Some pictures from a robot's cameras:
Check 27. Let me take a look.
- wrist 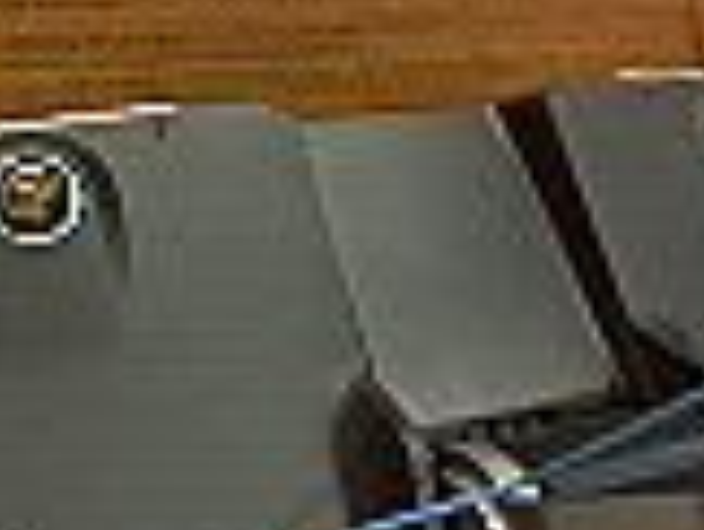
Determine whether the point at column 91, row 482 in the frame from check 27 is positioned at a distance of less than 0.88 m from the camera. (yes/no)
yes
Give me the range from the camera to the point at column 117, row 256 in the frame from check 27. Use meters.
0.442 m
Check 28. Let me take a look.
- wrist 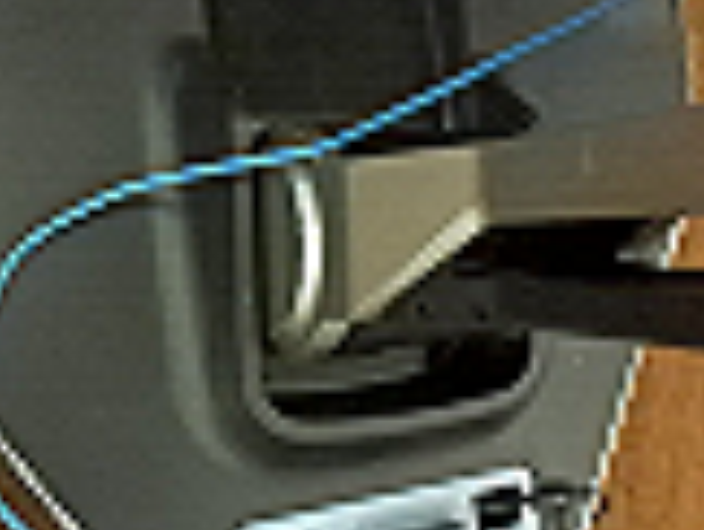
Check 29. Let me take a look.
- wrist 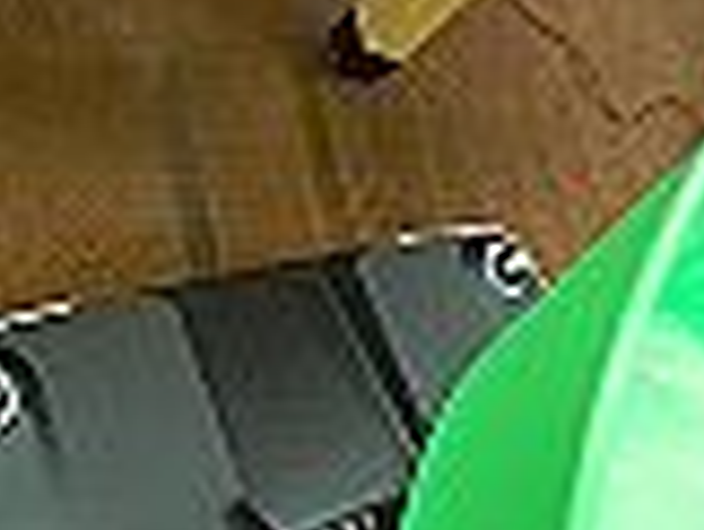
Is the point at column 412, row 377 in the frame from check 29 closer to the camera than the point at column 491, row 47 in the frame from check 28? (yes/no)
no
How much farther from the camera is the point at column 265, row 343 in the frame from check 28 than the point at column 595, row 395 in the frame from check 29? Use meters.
0.303 m
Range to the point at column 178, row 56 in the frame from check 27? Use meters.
0.762 m
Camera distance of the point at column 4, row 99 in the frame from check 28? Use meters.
0.391 m
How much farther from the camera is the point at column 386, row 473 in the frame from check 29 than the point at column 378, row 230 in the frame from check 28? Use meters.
0.298 m
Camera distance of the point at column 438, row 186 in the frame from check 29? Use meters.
1.257 m
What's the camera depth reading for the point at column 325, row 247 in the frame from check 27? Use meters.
0.480 m
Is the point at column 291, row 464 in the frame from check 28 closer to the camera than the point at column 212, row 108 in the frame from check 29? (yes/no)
yes
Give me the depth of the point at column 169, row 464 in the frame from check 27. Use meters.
0.409 m
